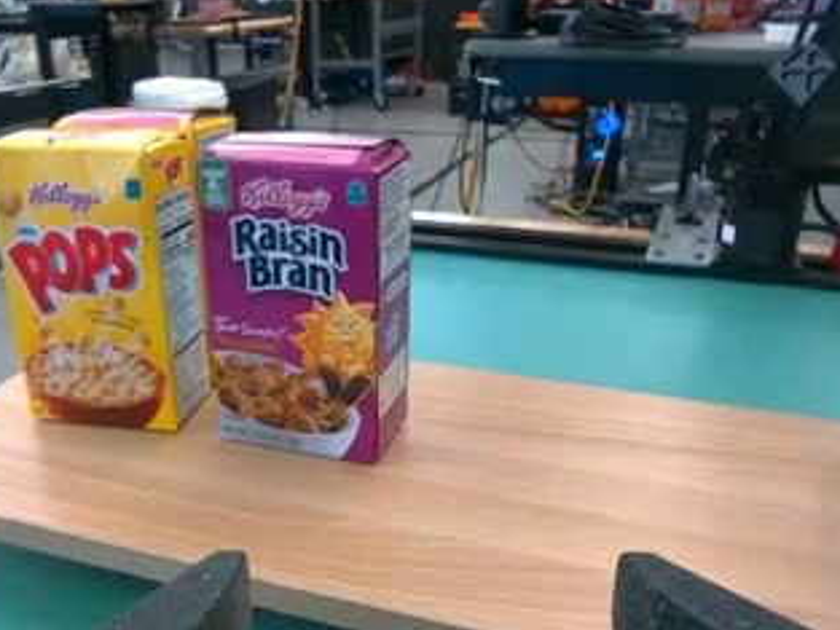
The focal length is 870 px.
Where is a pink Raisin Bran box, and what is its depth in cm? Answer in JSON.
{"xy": [304, 191], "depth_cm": 31.2}
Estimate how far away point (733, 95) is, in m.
0.999
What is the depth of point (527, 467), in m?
0.358
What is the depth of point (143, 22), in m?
3.530
